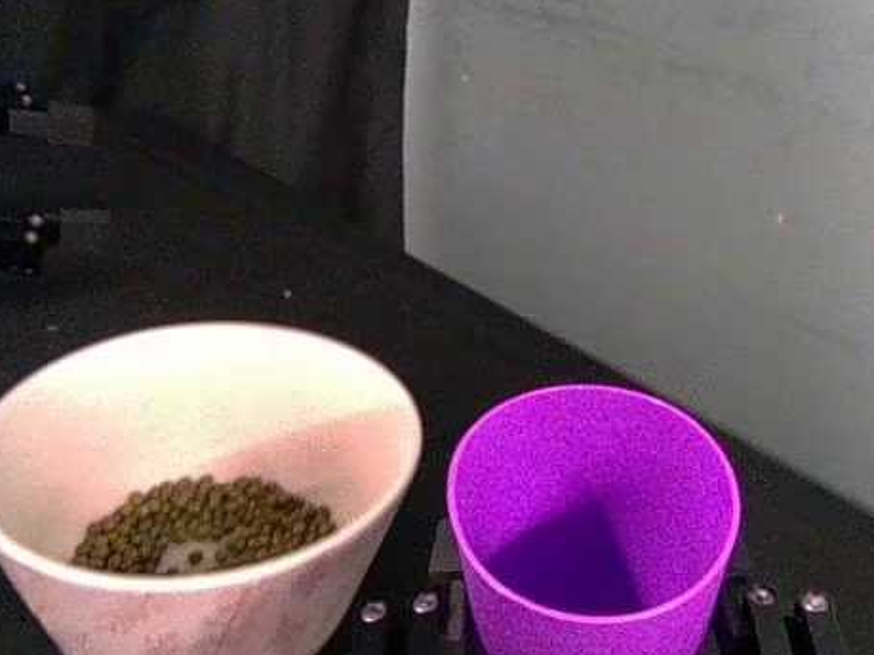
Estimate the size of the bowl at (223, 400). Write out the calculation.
Actual size ~ 13.3 cm
Opposite edges: (109, 340), (319, 649)
Size in the image = sqrt((319 - 109)**2 + (649 - 340)**2) = 374 px
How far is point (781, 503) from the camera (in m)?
0.383
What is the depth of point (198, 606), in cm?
19.3
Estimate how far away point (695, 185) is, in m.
0.742
